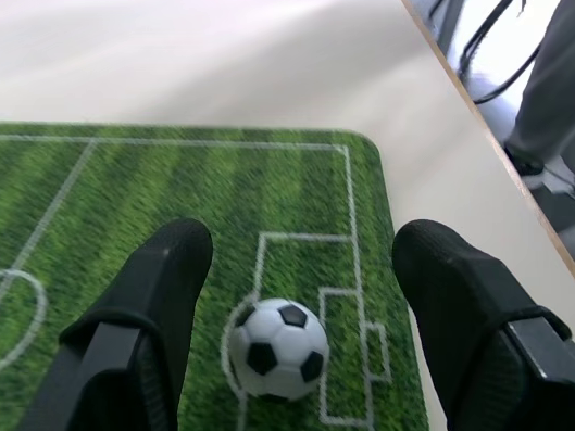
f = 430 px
Could you estimate how far the ball near [276, 350] is from the camera (cm)? Leave out the unit. -> 10
what is distance of the point at [235, 60] to the camera
Answer in cm. Leave out the unit. -> 25
Find the distance between the point at [360, 113] and the camera. Answer in cm. Leave out the unit. -> 20
What is the depth value of the point at [372, 409] (cm)? Leave out the unit. -> 10
Give me the depth of the point at [60, 268]. Answer in cm. Leave out the unit. -> 14
how much deeper in the frame is the point at [388, 185] than the point at [291, 385]
Answer in cm. Leave out the unit. -> 6
From the camera, how far is the point at [341, 109] (cm)? Leave out the unit. -> 20
